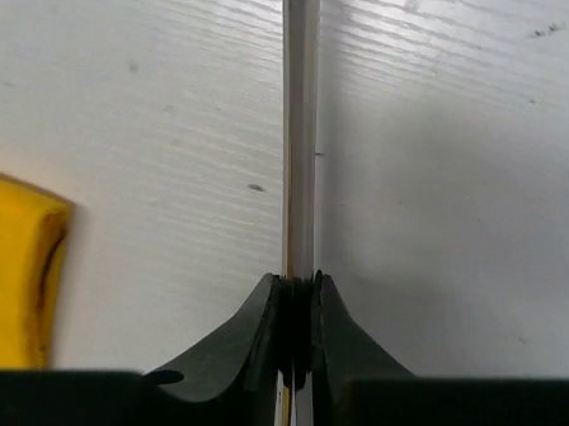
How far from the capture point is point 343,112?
0.145 meters

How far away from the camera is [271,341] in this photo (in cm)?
11.1

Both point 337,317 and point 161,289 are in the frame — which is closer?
point 337,317

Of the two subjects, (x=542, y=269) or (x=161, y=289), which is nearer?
(x=542, y=269)

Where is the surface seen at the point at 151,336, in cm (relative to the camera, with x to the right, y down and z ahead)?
(-4.6, 4.3, 17.5)

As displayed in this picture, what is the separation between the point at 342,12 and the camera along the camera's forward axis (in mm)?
139

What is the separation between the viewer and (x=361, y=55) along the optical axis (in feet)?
0.462

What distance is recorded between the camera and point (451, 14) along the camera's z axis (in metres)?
0.134

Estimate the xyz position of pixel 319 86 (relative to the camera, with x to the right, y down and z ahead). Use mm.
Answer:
(10, -36, 145)

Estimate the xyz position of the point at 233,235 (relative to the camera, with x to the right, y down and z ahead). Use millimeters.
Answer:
(-16, 7, 160)

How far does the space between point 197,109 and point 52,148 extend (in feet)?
0.167

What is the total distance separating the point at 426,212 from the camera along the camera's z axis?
0.147m

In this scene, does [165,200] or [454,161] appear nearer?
[454,161]

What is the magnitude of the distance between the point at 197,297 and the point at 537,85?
0.122 meters

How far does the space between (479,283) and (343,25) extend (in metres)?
0.086

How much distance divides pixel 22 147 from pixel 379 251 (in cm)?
12.0

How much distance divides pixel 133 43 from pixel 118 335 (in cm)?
9.8

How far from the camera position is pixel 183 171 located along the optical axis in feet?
0.521

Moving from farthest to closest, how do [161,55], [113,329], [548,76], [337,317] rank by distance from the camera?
[113,329] → [161,55] → [548,76] → [337,317]

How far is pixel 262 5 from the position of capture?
143 mm

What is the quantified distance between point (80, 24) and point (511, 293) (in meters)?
0.154

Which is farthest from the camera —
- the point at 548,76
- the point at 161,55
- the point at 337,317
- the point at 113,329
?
the point at 113,329

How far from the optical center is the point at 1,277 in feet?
0.539
